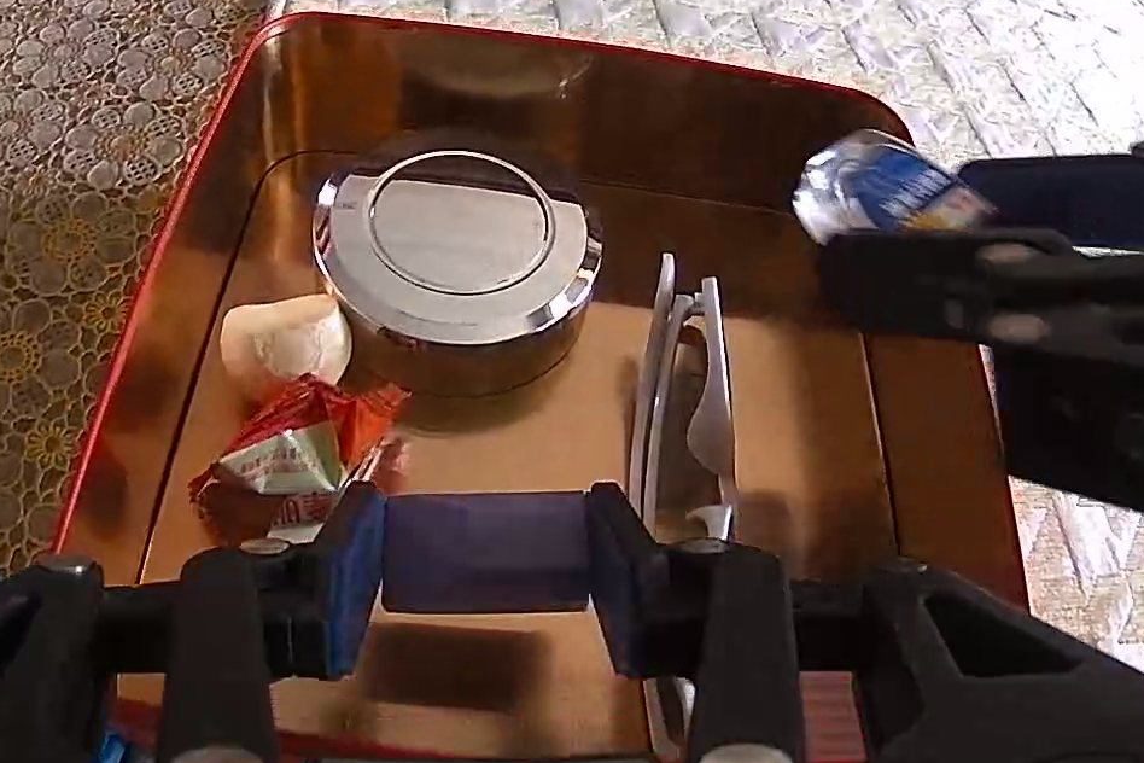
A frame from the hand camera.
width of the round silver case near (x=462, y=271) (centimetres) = 6.9
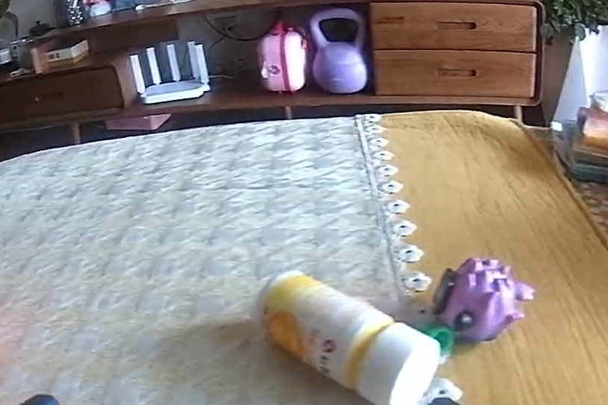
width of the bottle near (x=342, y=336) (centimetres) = 4.5
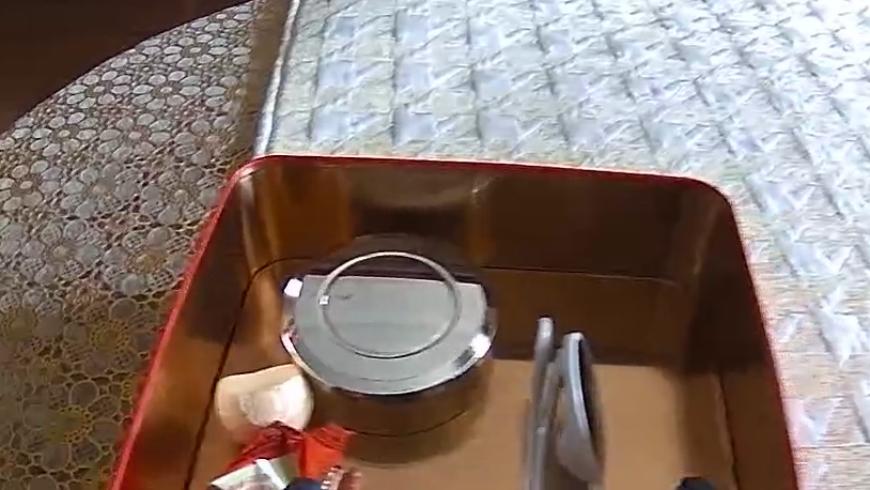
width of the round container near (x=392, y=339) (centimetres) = 7.1
